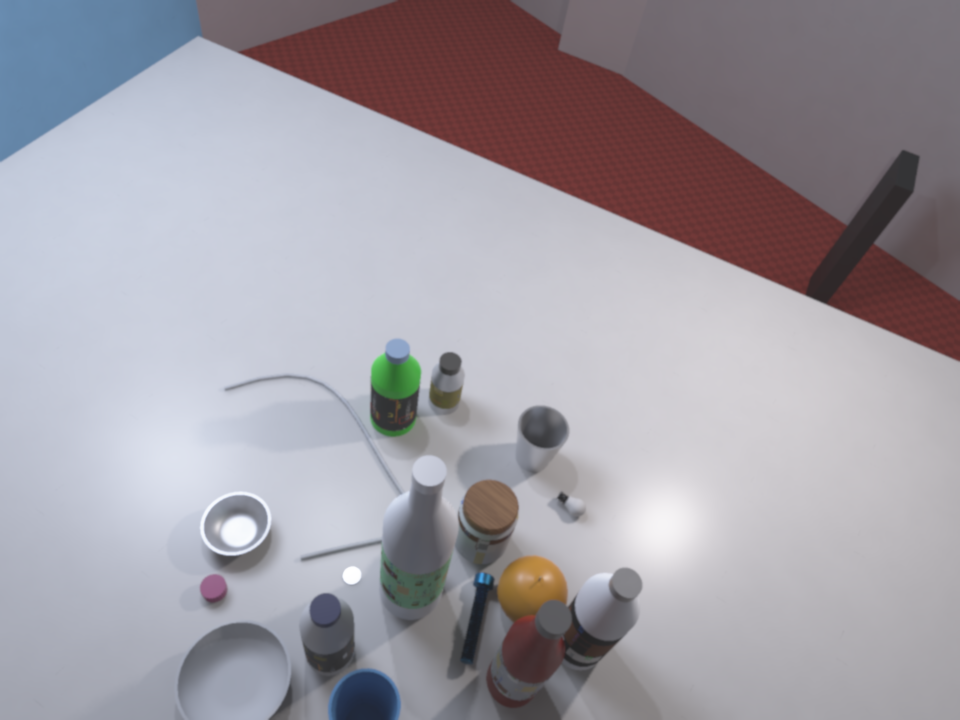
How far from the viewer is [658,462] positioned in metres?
1.03

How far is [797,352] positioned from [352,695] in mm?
861

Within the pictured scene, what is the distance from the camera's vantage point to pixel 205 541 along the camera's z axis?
85.1cm

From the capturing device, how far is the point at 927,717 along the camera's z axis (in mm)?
866

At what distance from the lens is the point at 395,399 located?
0.92 m

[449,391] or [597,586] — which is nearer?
[597,586]

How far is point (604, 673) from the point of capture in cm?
84.7

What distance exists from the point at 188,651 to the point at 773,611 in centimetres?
69.6

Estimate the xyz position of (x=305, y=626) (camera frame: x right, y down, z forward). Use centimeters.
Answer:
(-17.4, 26.5, 72.4)

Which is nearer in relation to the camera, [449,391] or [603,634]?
[603,634]

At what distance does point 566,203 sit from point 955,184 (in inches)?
75.59

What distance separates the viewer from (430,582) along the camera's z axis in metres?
0.76

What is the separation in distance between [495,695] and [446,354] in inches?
16.42

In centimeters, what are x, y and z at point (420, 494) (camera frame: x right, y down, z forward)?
(-5.3, 11.9, 64.6)

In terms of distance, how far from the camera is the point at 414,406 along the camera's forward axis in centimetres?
96.3

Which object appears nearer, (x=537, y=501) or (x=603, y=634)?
(x=603, y=634)

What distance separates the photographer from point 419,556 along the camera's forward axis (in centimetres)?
70.3
